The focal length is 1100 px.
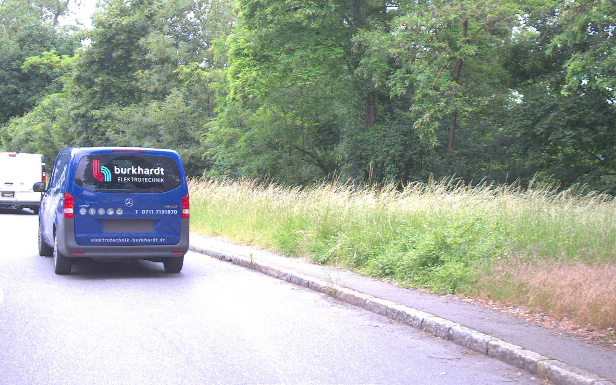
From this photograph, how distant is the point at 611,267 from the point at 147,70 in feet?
123

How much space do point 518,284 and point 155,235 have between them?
5372 mm

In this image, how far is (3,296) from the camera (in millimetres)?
13646

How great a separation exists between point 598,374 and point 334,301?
18.7 ft

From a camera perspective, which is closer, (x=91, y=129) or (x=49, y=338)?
(x=49, y=338)

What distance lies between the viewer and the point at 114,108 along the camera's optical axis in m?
46.7

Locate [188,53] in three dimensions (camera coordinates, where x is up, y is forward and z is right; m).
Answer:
(5.47, 44.74, -4.77)

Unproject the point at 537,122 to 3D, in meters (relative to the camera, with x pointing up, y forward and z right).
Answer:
(1.70, 28.43, 5.98)

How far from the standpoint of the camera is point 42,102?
7512 cm

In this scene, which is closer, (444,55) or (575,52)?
(575,52)

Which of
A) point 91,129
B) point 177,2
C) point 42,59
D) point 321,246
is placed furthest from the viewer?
point 42,59

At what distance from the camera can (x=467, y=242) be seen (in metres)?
14.1

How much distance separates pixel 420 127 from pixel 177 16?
1741cm

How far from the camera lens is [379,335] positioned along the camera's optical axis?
1069cm

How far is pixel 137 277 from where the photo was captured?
16.0 m

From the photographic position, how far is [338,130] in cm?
3469

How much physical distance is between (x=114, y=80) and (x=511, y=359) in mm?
39389

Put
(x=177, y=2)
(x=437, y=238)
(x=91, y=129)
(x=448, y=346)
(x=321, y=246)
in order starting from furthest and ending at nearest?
(x=91, y=129)
(x=177, y=2)
(x=321, y=246)
(x=437, y=238)
(x=448, y=346)

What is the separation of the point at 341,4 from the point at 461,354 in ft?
81.5

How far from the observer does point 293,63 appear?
3068cm

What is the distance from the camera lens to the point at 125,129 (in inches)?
1788

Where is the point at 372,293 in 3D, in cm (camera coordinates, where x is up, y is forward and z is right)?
(-126, 1327, 81)
